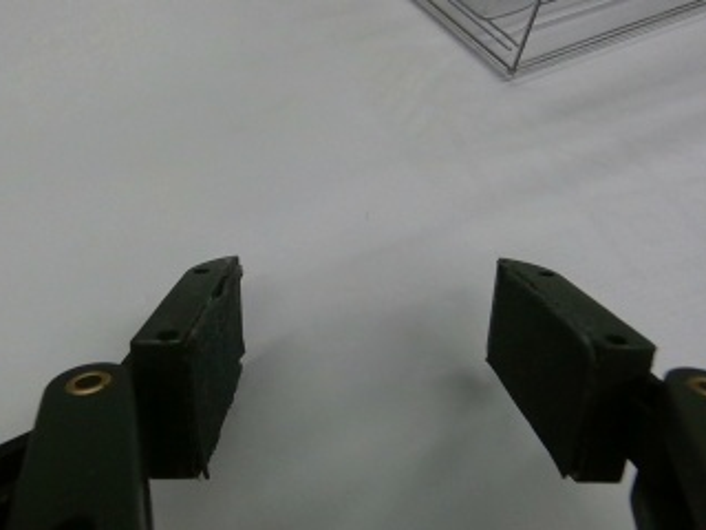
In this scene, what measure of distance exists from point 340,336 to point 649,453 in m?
0.069

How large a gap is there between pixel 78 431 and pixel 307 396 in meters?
0.061

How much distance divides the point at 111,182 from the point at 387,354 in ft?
0.322

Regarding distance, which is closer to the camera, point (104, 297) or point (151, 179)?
point (104, 297)

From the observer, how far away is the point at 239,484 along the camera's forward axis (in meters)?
0.099

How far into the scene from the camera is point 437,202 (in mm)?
145

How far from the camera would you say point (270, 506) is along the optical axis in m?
0.097

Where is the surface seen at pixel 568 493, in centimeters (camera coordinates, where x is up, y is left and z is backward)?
(-4.8, -4.5, -10.3)

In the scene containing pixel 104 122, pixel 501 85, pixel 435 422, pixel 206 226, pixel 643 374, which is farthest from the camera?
pixel 501 85

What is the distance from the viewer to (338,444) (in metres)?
0.105

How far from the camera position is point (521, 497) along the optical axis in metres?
0.102

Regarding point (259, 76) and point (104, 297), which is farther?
point (259, 76)

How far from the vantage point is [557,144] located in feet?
0.531

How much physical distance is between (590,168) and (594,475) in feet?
0.362

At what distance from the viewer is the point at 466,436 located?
108mm

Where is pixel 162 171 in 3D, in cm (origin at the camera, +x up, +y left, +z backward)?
(2.9, 6.0, -14.6)

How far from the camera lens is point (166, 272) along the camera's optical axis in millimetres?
126

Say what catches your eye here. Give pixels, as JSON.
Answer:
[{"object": "clear box", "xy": [557, 27]}]
